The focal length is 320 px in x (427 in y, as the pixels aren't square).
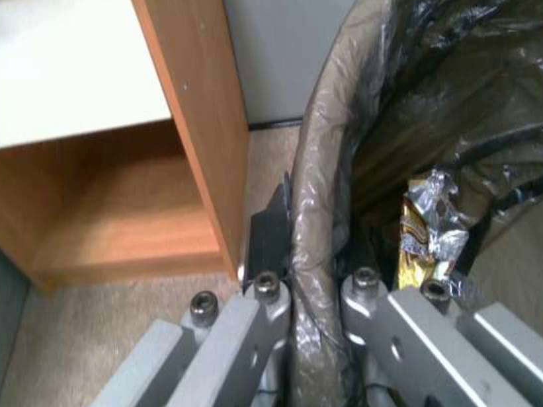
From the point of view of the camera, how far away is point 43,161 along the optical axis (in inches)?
23.18

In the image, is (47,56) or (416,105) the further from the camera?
(47,56)

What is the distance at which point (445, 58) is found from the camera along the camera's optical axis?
16.1 centimetres

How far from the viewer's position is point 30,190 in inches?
22.07

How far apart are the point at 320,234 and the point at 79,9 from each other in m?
0.278

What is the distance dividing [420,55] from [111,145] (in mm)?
680

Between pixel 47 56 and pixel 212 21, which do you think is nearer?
pixel 47 56

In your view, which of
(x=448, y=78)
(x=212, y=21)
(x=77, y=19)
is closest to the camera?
(x=448, y=78)

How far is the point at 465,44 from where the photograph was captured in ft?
0.520

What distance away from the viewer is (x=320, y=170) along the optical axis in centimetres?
11.1

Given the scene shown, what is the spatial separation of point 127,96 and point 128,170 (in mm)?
350

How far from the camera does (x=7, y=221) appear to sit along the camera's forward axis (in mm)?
519

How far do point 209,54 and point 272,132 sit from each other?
0.284 meters

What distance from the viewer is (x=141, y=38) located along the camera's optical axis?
0.290 meters

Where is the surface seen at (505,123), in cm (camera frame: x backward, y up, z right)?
(-18.4, 3.5, 13.4)

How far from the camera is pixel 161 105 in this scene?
1.101 feet

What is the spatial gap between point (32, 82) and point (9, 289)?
37.0 cm

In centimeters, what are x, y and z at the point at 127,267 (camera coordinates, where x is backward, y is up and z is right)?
(-55.3, -8.2, -24.6)

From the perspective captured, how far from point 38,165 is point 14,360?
0.251m

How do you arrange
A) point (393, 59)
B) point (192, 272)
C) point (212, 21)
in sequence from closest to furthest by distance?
point (393, 59)
point (212, 21)
point (192, 272)

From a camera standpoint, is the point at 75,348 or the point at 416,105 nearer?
the point at 416,105

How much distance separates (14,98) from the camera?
1.083 feet

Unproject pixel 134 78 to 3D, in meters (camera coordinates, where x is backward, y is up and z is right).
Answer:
(-0.314, 0.092, -0.134)
